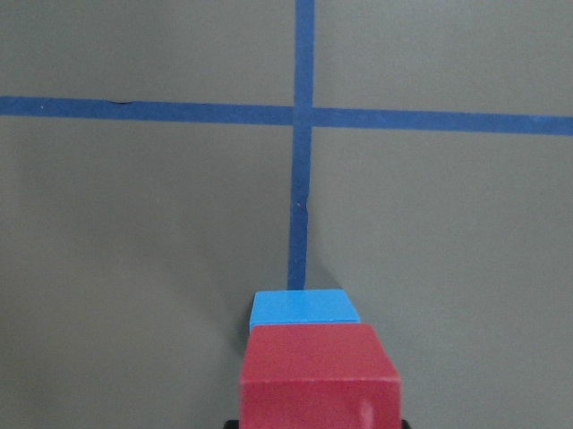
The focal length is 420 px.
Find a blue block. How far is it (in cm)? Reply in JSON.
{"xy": [319, 306], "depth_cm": 20.3}
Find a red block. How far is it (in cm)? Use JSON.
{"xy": [329, 375], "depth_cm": 14.5}
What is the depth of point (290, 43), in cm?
21.8
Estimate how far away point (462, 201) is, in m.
0.228
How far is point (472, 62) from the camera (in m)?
0.221
